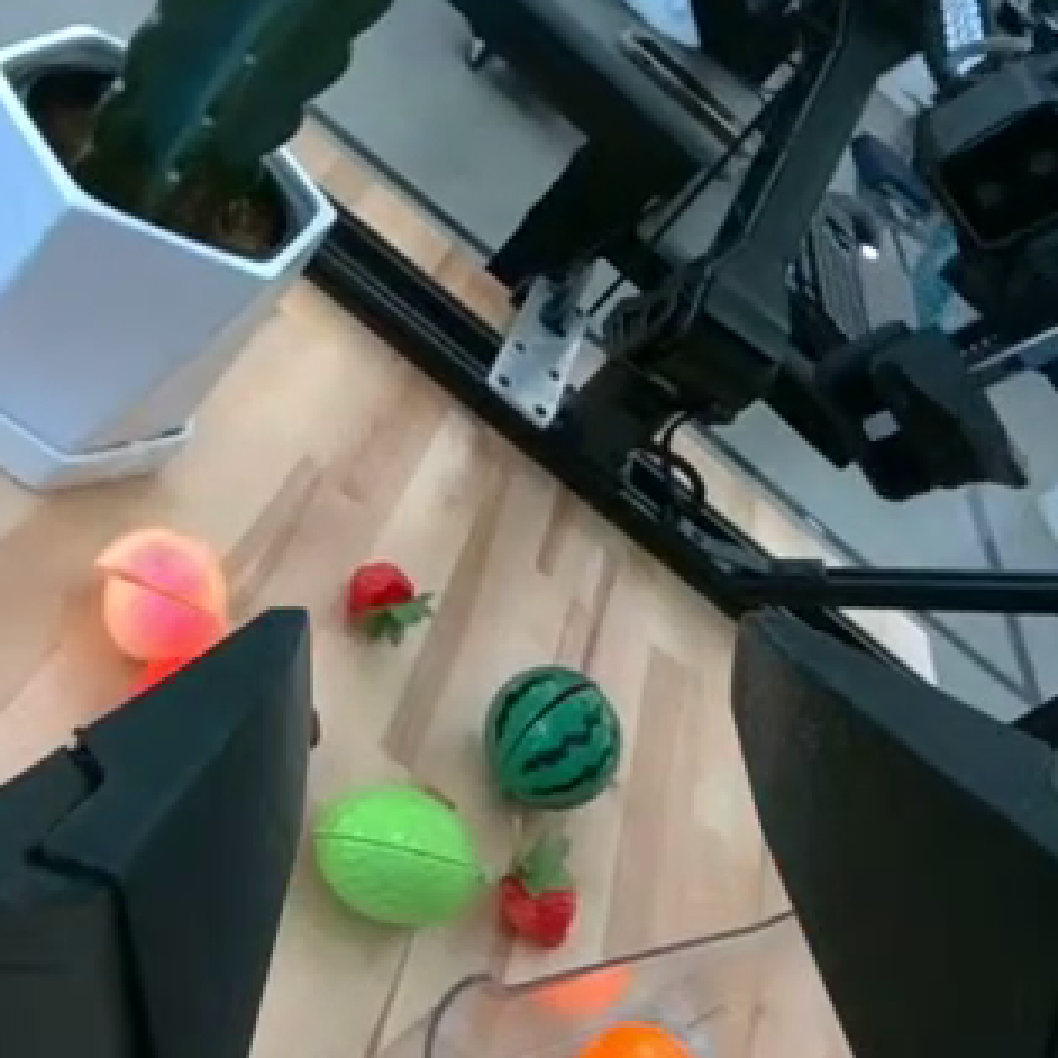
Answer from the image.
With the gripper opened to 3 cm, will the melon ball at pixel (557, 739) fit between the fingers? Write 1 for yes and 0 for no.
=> 0
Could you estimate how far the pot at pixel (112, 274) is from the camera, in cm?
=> The depth is 38.2 cm.
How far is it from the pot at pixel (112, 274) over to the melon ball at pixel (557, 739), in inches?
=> I'd say 10.5 in.
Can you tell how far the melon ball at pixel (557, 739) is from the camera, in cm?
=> I'd estimate 47.5 cm.
